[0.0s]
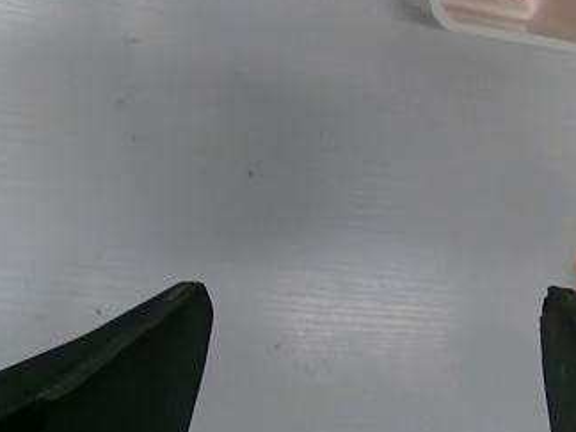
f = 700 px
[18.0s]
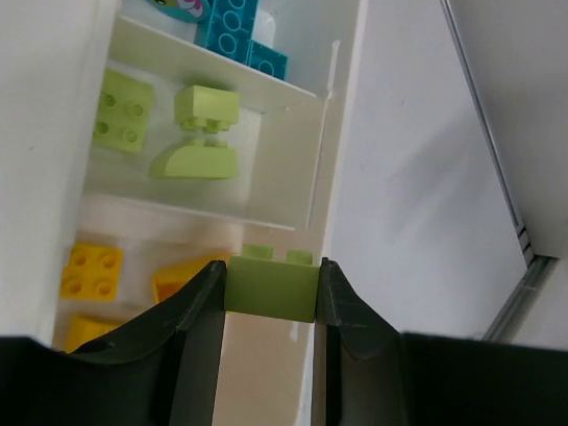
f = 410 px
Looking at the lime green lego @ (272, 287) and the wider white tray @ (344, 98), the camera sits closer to the lime green lego.
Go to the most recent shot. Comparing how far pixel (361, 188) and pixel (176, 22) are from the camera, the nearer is pixel (176, 22).
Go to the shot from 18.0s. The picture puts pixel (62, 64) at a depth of 9.5 inches.
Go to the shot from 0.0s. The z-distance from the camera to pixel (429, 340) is 15.5 inches.
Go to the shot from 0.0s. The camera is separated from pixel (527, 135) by 14.5 inches.
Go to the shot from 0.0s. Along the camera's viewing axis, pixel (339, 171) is 13.6 inches out.
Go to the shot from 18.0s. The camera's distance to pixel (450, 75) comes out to 18.0 inches.
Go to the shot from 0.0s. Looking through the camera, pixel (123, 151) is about 12.5 inches away.
